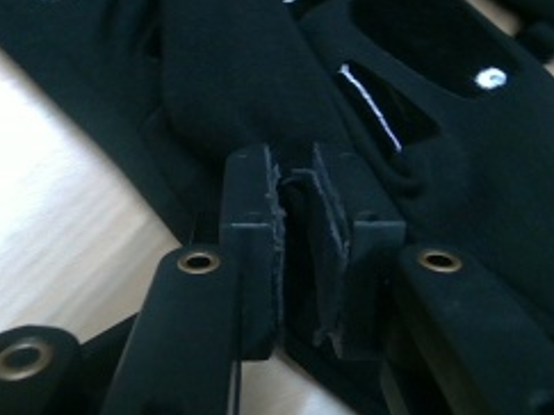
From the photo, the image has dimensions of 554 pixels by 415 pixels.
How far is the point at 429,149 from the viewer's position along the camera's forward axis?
124 mm

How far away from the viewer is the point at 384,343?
79 mm

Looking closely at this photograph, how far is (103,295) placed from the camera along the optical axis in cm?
10.6

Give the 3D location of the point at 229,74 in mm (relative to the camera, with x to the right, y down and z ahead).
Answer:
(-11, -31, 114)

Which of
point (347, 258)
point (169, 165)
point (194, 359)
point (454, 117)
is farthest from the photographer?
point (454, 117)

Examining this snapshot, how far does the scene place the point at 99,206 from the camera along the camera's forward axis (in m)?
0.110

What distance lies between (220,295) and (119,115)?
55 mm

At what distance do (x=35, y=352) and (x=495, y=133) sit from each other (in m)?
0.119

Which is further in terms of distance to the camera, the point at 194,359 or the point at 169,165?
the point at 169,165

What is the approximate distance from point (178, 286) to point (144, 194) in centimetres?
4.0

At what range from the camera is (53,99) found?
0.111 m

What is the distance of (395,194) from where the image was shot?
0.116m

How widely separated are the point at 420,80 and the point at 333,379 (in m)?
0.080

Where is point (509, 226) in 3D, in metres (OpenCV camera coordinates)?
(0.056, 0.005, 0.122)

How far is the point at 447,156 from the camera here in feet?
0.410

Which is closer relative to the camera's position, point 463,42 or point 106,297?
point 106,297

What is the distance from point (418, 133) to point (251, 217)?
0.063m

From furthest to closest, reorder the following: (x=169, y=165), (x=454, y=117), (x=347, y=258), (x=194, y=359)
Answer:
1. (x=454, y=117)
2. (x=169, y=165)
3. (x=347, y=258)
4. (x=194, y=359)

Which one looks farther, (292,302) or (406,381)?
(292,302)

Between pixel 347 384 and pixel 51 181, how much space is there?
7.8 cm

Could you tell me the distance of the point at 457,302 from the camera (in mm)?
65

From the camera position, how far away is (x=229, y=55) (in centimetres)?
11.5

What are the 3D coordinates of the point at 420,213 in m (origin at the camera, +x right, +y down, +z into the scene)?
(0.033, 0.001, 0.116)
